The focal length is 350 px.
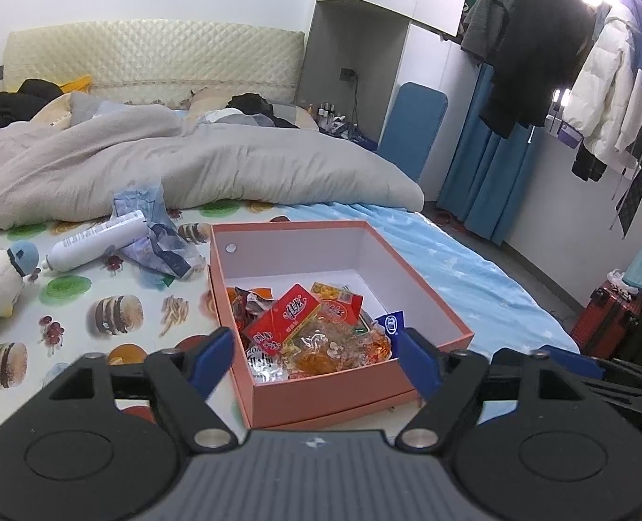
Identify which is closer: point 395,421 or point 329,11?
point 395,421

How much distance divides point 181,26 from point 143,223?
1545mm

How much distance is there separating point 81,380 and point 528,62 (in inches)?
61.15

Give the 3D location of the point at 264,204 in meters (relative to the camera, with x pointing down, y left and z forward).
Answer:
(-0.150, 0.151, 0.930)

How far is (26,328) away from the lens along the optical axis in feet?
1.356

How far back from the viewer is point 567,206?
1823mm

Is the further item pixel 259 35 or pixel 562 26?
pixel 259 35

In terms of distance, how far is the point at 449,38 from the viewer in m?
1.759

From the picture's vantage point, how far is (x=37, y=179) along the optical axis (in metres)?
0.599

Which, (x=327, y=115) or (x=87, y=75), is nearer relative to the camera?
(x=87, y=75)

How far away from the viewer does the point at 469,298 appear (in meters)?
0.738

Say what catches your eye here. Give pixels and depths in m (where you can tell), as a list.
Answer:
- snacks (313, 333): 0.466 m
- blue packet (391, 326)
- white tube-shaped bottle (95, 242): 0.561 m
- crumpled blue-and-white wrapper (163, 249): 0.605 m
- quilted cream headboard (154, 59): 1.524 m
- open pink box (318, 392): 0.359 m

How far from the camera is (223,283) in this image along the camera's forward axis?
45.1 cm

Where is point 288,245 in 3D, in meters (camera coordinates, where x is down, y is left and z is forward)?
(-0.028, 0.061, 0.652)

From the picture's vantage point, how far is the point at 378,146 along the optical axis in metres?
2.029

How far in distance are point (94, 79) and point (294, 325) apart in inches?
72.55

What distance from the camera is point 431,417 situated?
68 millimetres

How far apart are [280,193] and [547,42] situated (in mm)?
1225
